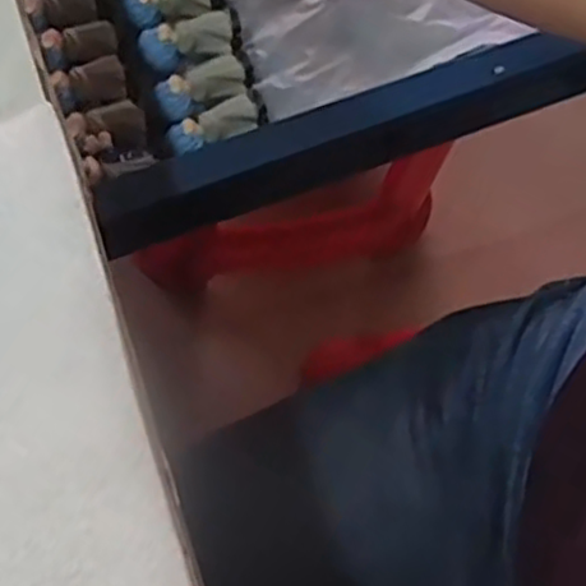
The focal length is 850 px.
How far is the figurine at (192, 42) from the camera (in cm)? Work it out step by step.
Edges: (142, 58), (235, 21)
True size ≈ 6.0 cm
Size in the image = √((235 - 142)² + (58 - 21)²) = 100 px
Depth = focal length · true size / size in the image = 850 · 6.0 / 100 = 51.0 cm
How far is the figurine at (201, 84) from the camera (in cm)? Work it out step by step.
Edges: (157, 105), (246, 68)
True size ≈ 5.6 cm
Size in the image = √((246 - 157)² + (105 - 68)²) = 96 px
Depth = focal length · true size / size in the image = 850 · 5.6 / 96 = 49.6 cm
